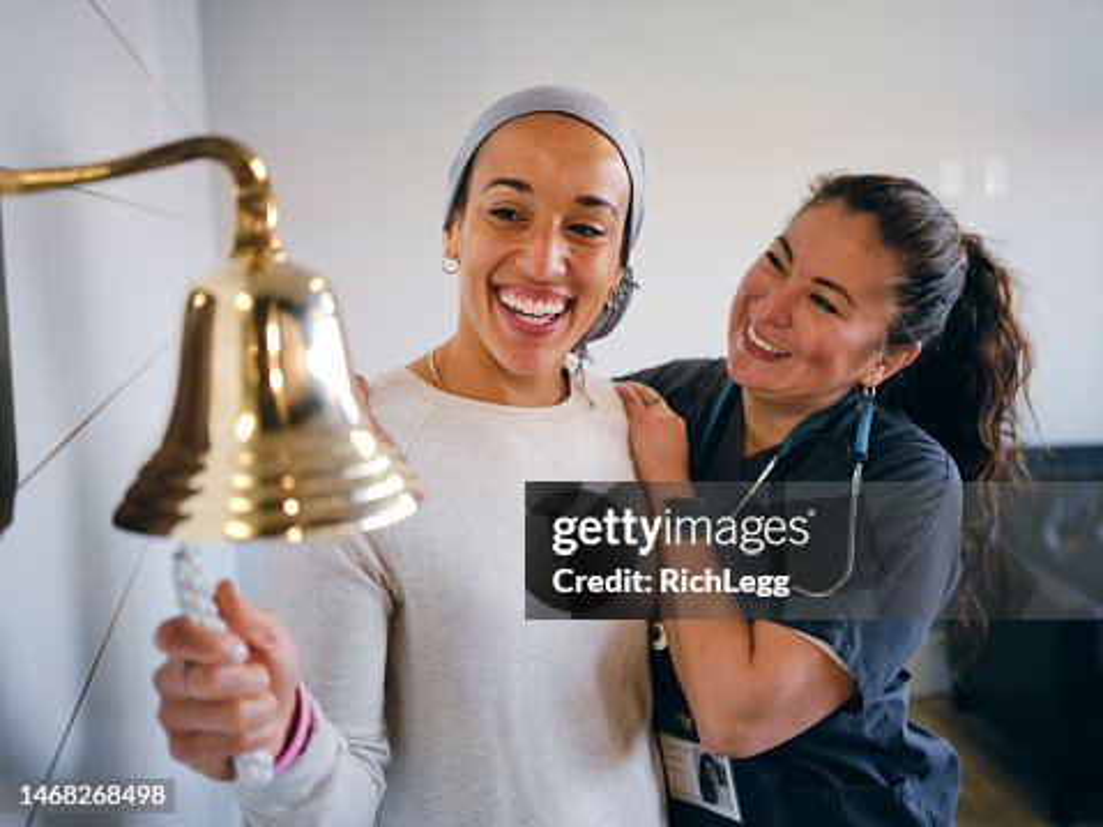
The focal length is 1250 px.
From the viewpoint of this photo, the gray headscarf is 1.044 m away.
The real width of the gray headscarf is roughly 0.176 m.
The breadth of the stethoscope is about 0.174 m.
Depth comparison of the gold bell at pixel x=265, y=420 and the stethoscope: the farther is the stethoscope.
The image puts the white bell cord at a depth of 0.666 m.
